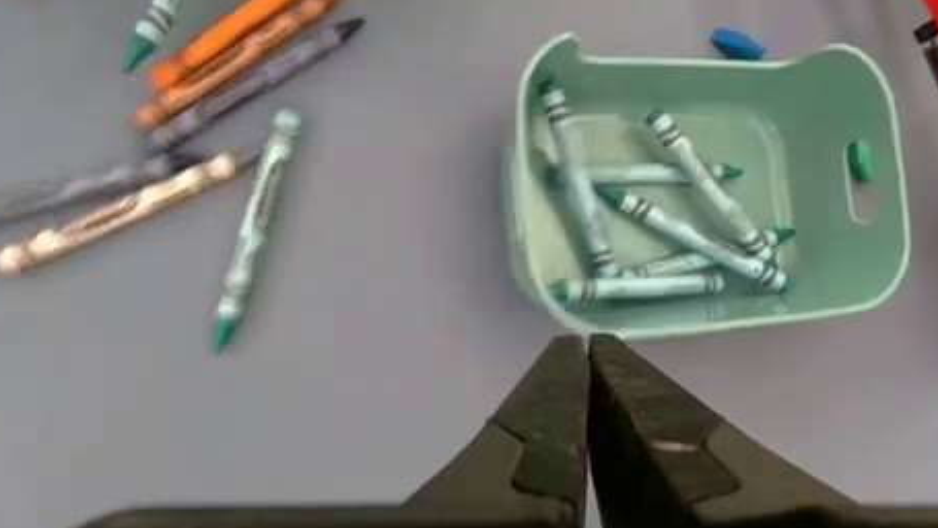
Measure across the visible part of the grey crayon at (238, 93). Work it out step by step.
True span ≈ 9.1 cm
Opposite edges: (149, 147), (361, 19)
Span in pixels = √((361 − 149)² + (147 − 19)²) = 248 px
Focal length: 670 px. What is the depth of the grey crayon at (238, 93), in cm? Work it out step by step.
Depth = focal length × true span ÷ span in pixels = 670 × 9.1 ÷ 248 = 24.6 cm
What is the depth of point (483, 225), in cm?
27.1
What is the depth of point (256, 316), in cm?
24.4
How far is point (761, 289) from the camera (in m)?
0.292
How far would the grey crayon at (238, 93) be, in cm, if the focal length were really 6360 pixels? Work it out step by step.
Depth = focal length × true span ÷ span in pixels = 6360 × 9.1 ÷ 248 = 233.4 cm
